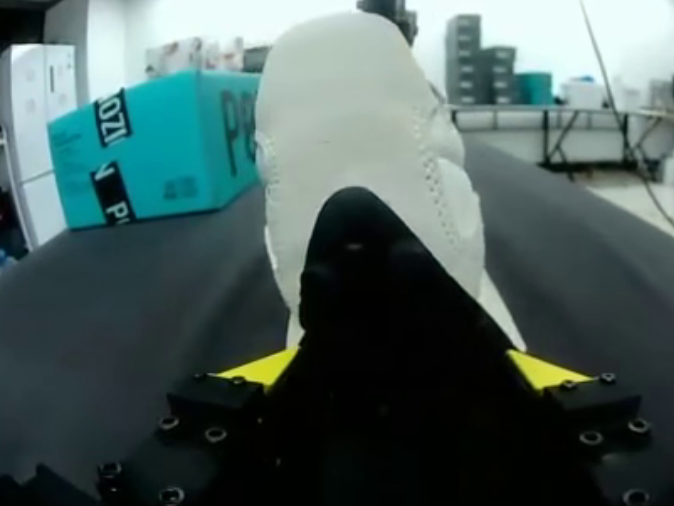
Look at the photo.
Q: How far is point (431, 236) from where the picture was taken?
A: 11.2cm
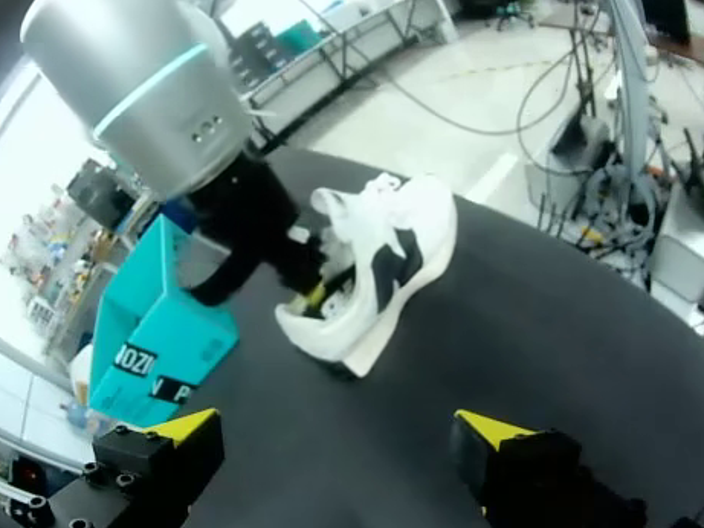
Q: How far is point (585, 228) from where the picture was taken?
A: 93.5cm
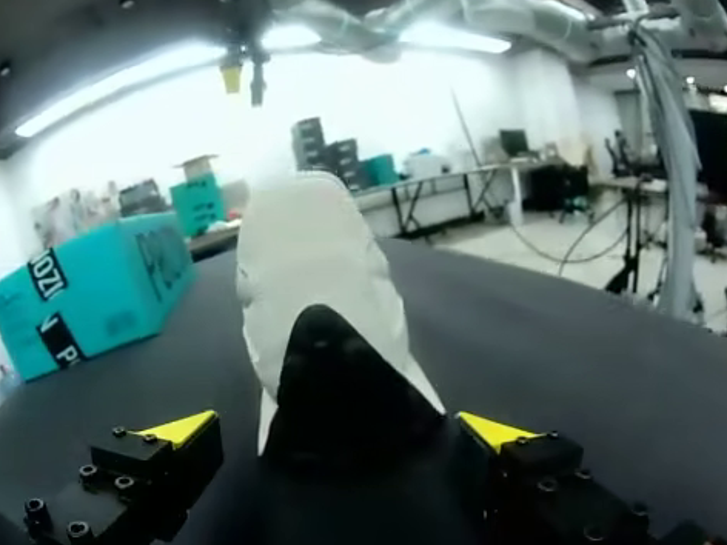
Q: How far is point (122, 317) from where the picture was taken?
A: 32.7cm
